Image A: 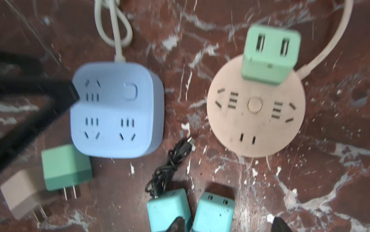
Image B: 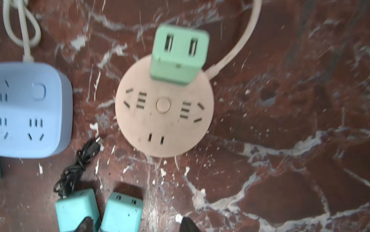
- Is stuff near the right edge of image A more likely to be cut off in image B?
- No.
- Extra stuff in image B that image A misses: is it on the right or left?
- Right.
